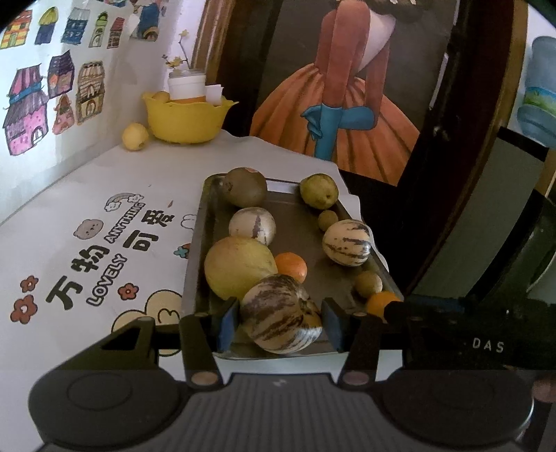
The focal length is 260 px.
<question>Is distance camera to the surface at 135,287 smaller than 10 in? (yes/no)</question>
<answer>yes</answer>
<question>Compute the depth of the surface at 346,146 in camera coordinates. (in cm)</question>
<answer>approximately 84.6 cm</answer>
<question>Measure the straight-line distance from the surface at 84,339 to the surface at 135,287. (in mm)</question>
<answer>approximately 65 mm</answer>
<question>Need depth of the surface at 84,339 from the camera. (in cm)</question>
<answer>approximately 13.6 cm</answer>
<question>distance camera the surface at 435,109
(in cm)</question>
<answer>approximately 73.2 cm</answer>
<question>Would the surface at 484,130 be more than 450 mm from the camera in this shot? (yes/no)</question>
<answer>yes</answer>
